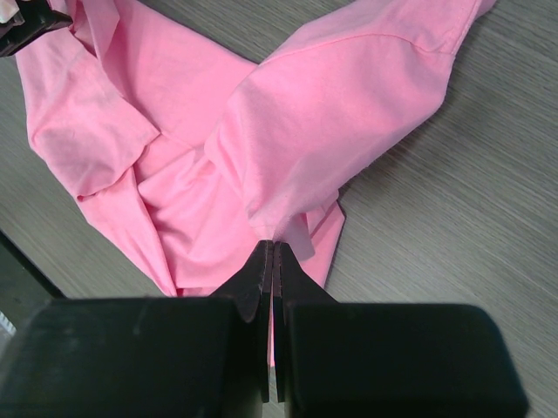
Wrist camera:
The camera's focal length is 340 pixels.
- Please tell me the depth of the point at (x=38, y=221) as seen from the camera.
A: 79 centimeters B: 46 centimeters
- B: 46 centimeters
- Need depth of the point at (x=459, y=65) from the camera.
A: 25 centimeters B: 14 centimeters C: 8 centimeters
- A: 25 centimeters
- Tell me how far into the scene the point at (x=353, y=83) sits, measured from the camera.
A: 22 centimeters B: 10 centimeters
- A: 22 centimeters
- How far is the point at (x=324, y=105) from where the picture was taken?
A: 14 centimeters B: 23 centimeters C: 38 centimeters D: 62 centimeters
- B: 23 centimeters
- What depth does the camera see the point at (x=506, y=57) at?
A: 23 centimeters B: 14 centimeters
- A: 23 centimeters
